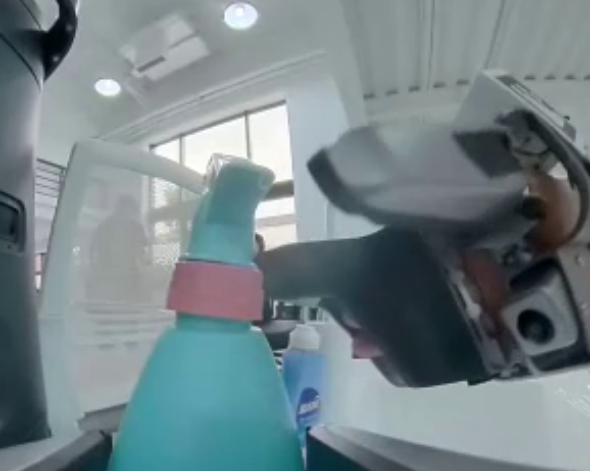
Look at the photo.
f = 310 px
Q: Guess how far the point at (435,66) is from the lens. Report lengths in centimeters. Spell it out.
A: Two hundred seventy-three centimetres.
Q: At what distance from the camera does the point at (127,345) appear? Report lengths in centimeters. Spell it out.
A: Fifty-two centimetres.
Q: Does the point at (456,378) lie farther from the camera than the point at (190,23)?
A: No.
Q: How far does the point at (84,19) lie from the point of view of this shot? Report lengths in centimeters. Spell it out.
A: Three hundred sixty-eight centimetres.
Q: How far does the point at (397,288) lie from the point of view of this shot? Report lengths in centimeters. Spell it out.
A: Fourteen centimetres.
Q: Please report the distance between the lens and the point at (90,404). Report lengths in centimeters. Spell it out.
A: Thirty-seven centimetres.
